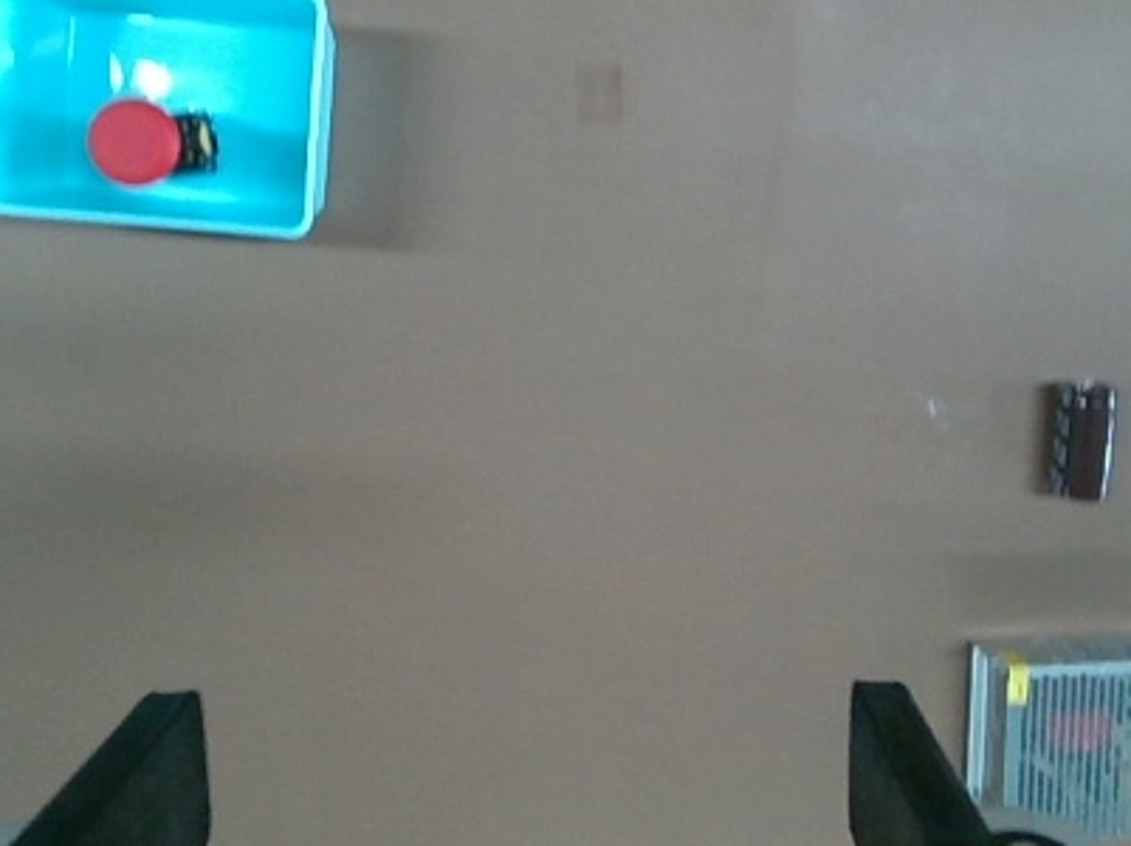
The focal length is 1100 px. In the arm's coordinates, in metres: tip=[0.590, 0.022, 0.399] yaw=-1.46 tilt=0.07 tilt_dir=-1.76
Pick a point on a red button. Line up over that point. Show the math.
Red button: at (133, 139)
Going straight down, the gripper lands at: (530, 335)
Gap right in the image ≈ -0.168 m
Gap up in the image ≈ 0.102 m
Image right, in the arm's axes = (cos(yaw), sin(yaw)) = (cos(-1.46), sin(-1.46)) = (0.111, -0.994)
Image up, in the arm's axes = (-sin(yaw), cos(yaw)) = (0.994, 0.111)
Move = gap right × image right + gap up × image up = -0.168 × (0.111, -0.994) + 0.102 × (0.994, 0.111) = (0.083, 0.178) m
New position = tip + move = (0.590, 0.022) + (0.083, 0.178) = (0.673, 0.200) m
Distance to move = √(0.083² + 0.178²) = 0.196 m
Lined up before the move (within 0.02 m)? 0.196 ≥ 0.02, so no
